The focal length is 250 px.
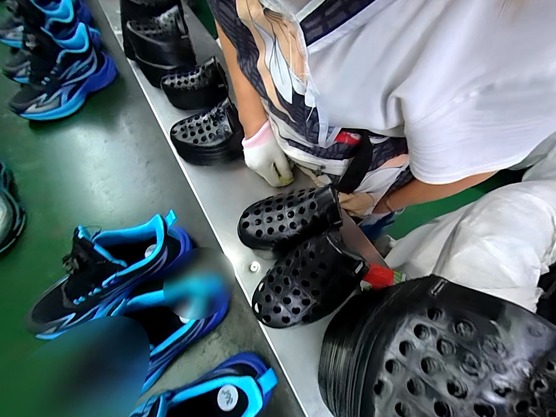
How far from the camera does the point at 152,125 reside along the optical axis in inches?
22.58

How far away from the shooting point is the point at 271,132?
443mm

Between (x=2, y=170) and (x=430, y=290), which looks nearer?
(x=430, y=290)

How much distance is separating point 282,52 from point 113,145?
515 millimetres

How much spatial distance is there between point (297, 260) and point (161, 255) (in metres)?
0.23

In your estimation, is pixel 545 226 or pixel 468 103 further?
pixel 545 226

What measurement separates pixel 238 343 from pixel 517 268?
52.6 cm

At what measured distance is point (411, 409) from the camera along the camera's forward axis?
0.16 metres

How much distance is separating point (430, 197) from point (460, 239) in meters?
0.13

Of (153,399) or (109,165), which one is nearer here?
(153,399)

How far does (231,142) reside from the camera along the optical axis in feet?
1.61

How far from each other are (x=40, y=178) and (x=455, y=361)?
2.468 ft

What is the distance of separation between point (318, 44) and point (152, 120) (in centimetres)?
51.5

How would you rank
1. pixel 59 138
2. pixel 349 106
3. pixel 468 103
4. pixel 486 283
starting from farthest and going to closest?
pixel 59 138 → pixel 486 283 → pixel 349 106 → pixel 468 103

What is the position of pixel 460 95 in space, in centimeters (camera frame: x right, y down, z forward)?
(13.3, -8.2, 17.9)

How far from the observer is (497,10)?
0.13 metres

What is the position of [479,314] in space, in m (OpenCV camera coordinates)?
(0.130, 0.068, 0.158)

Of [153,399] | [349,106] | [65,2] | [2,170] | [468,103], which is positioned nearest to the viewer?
[468,103]

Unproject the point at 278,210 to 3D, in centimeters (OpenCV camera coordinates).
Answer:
(0.1, 0.2, 30.0)

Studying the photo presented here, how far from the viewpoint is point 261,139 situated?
1.452 feet

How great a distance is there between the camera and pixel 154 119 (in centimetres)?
58.1

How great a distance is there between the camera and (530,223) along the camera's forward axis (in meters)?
0.53

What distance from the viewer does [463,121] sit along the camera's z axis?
201mm
